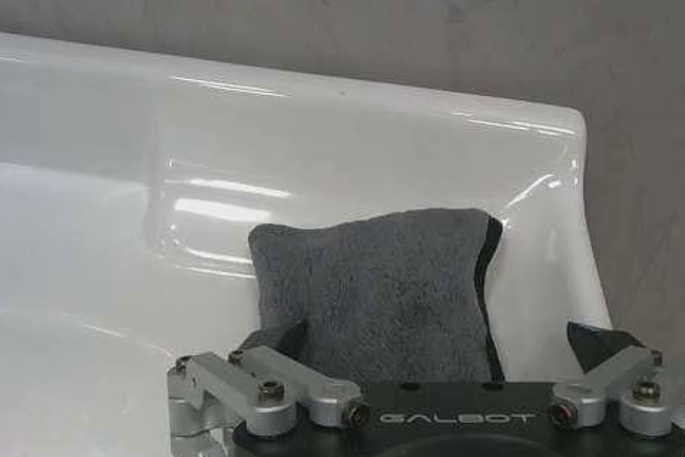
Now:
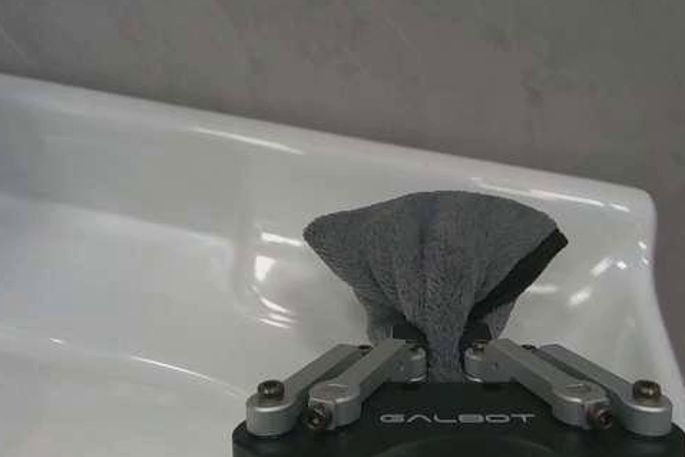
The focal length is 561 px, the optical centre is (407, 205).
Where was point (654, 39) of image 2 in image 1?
out of view
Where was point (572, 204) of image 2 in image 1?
[499, 128]
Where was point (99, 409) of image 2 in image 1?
[2, 365]
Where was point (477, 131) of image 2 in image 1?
[397, 54]
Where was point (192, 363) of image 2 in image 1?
[99, 312]
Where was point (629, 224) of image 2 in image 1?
[558, 144]
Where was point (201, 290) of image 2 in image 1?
[112, 238]
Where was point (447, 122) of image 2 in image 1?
[364, 46]
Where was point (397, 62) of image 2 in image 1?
out of view
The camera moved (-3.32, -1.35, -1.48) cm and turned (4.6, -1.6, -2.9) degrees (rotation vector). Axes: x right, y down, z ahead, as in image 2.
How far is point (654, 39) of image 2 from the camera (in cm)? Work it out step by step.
Match in image 1: out of view, so can't triangulate
Depth ≈ 27.7 cm
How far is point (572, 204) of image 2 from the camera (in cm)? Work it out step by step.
Match in image 1: (499, 128)
Lens distortion: small
Corrected for the turn = (499, 128) rotated by (-4.6, 1.6, 2.9) degrees = (517, 178)
Shift in x = 517 - 572 = -55 px
Pixels from centre = 517 - 407 = 110 px
Depth = (focal length · move right - pixels from centre · move ahead) / shift = (561 · (-3.32) - 110 · (-1.48)) / (-55) = (-1862.52 - (-162.8)) / (-55) = -1699.72 / (-55) = 30.9 cm
